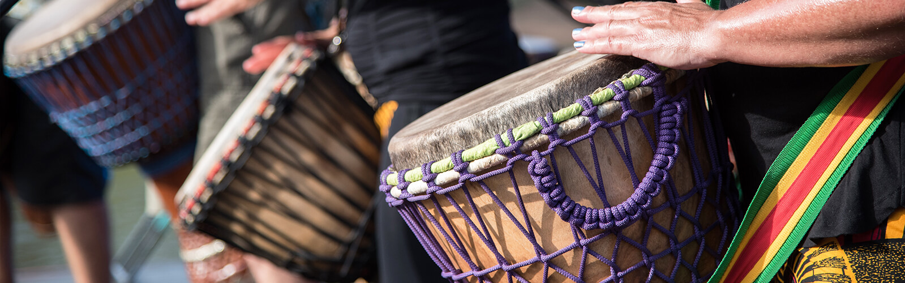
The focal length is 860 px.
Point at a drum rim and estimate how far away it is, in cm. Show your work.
Location: (524, 134)
Opposite edges: (388, 194), (684, 72)
Span in the image = sqrt((684 - 388)^2 + (194 - 72)^2) = 320 px
Real span ≈ 33.5 cm
Depth = focal length * real span / span in the image = 860 * 33.5 / 320 = 90.0 cm
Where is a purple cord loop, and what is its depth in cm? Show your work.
Location: (642, 190)
Opposite edges: (549, 206), (680, 136)
Span in the image = sqrt((680 - 549)^2 + (206 - 136)^2) = 149 px
Real span ≈ 15.7 cm
Depth = focal length * real span / span in the image = 860 * 15.7 / 149 = 90.6 cm
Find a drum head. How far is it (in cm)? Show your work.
Location: (505, 106)
Opposite edges: (391, 153), (639, 59)
Span in the image = sqrt((639 - 391)^2 + (153 - 59)^2) = 265 px
Real span ≈ 28.7 cm
Depth = focal length * real span / span in the image = 860 * 28.7 / 265 = 93.1 cm
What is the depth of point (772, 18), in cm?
82.4
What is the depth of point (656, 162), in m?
0.929
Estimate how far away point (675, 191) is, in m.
0.950
